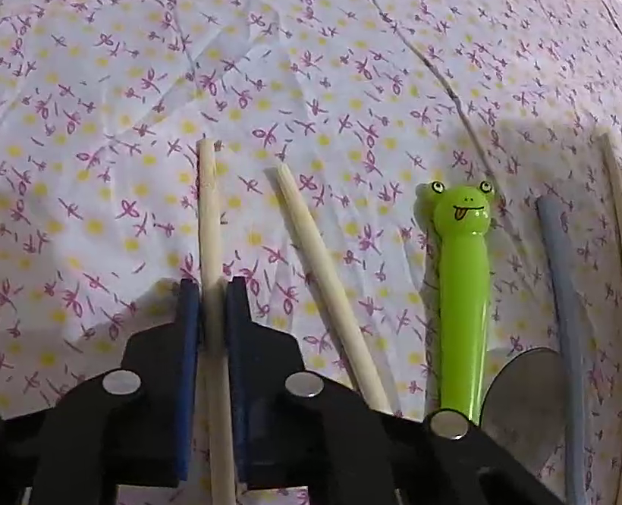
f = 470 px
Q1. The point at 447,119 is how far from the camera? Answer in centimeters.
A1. The depth is 16.1 cm.

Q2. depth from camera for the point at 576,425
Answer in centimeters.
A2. Estimated at 13.8 cm.

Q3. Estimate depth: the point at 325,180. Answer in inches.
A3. It's 5.6 in away.

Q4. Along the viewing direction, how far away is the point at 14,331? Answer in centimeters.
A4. 10.8 cm from the camera.

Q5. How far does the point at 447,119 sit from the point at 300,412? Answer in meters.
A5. Roughly 0.124 m.

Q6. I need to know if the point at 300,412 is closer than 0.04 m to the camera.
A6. No.

